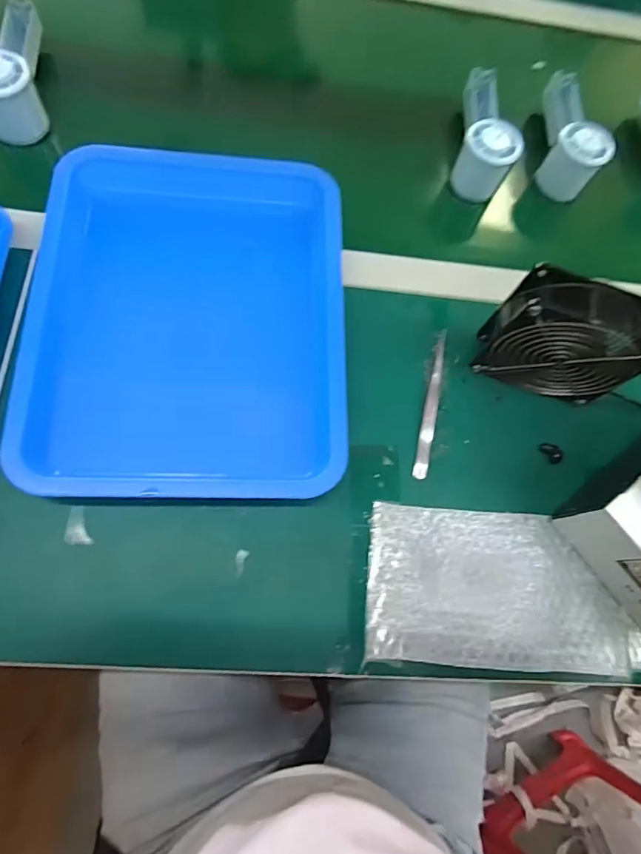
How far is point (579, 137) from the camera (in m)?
0.523
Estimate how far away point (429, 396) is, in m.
0.448
